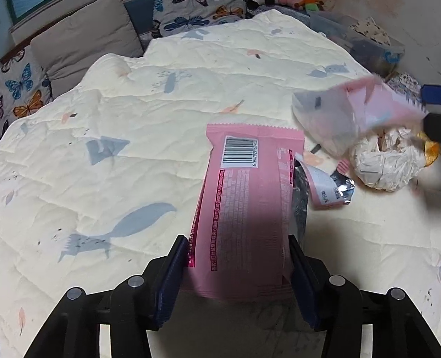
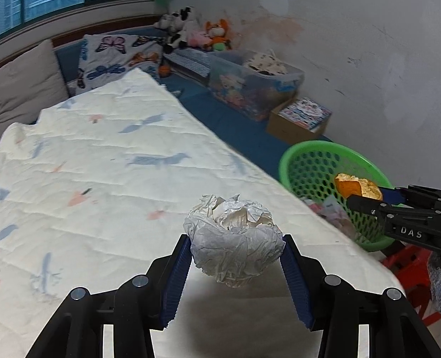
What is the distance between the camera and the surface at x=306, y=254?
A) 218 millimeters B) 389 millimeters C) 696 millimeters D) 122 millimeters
A)

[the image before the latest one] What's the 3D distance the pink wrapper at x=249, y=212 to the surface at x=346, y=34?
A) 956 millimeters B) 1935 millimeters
A)

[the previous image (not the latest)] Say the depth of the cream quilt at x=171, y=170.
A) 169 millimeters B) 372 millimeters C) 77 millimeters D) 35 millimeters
A)

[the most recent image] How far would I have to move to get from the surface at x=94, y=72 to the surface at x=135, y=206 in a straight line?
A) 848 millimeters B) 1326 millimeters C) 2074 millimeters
B)

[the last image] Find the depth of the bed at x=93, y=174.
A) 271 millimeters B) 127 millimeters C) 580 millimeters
A)

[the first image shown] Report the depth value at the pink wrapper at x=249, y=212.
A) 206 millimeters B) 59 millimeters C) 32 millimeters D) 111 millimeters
D)

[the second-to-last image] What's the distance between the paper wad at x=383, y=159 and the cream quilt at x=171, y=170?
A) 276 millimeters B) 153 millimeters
B)

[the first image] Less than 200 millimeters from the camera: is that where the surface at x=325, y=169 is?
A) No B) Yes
B)

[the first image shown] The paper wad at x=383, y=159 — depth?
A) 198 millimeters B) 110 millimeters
B)

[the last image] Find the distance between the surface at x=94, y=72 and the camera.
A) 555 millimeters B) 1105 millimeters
B)

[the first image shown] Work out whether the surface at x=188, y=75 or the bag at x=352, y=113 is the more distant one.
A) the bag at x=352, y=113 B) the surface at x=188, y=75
B)

